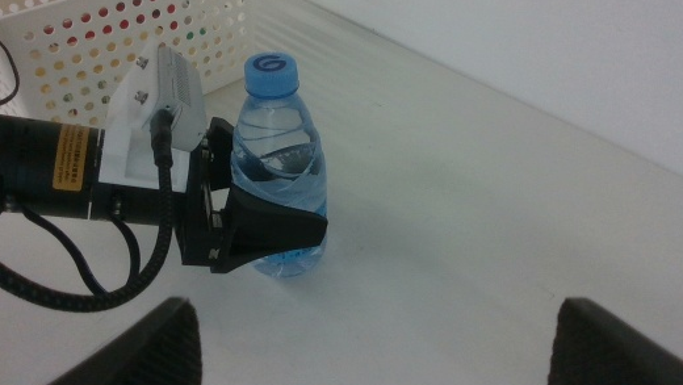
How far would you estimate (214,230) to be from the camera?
1.110ft

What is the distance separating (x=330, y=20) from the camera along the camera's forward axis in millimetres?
781

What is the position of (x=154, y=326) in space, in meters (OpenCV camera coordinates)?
(-0.032, 0.023, 0.101)

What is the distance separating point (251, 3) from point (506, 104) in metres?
0.288

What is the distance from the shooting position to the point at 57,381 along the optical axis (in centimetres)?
8.5

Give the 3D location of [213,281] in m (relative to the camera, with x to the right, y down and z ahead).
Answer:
(-0.092, 0.064, 0.429)

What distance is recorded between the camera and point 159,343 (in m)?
0.098

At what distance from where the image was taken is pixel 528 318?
1.374 ft

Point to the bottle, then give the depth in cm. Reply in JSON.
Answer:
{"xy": [279, 158], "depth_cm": 36.4}

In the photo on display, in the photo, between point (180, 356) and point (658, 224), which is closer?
point (180, 356)

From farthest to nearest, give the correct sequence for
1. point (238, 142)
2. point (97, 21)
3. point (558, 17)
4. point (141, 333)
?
point (558, 17), point (97, 21), point (238, 142), point (141, 333)

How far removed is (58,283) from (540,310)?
0.342 metres

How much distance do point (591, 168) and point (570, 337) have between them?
1.601 ft

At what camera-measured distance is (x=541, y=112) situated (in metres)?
0.628

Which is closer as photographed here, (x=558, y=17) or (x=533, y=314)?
(x=533, y=314)

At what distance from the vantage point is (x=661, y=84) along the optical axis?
0.526 metres

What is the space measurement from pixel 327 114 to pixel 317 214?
0.815 ft

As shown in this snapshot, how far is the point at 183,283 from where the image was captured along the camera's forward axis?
427 millimetres
